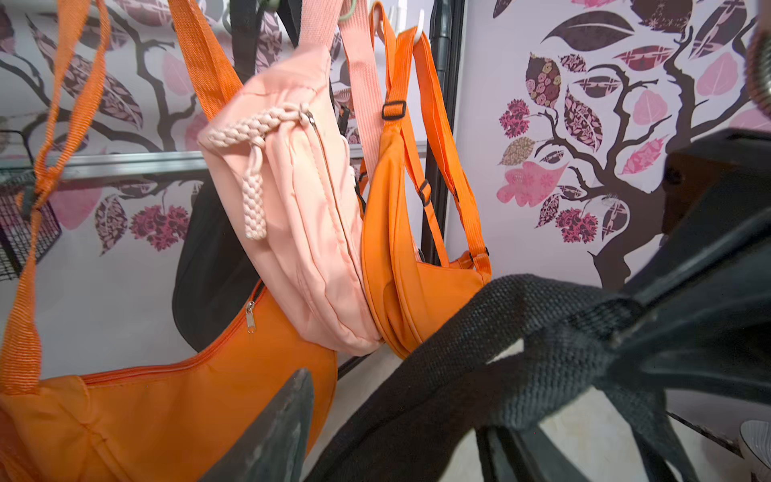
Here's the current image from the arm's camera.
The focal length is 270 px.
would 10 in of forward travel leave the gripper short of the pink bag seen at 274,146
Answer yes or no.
No
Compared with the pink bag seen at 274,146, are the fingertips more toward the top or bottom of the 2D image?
Bottom
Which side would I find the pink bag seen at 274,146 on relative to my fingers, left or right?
Left
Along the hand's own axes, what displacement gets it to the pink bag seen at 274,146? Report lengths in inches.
Left by 3.5 in, up by 1.9 in and forward by 6.2 in
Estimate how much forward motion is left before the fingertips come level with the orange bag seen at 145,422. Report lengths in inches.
Around 2.6 in
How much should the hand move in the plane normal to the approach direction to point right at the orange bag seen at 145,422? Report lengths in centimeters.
Left by 19.5 cm and down by 13.8 cm
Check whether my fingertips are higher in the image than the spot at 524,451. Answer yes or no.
Yes
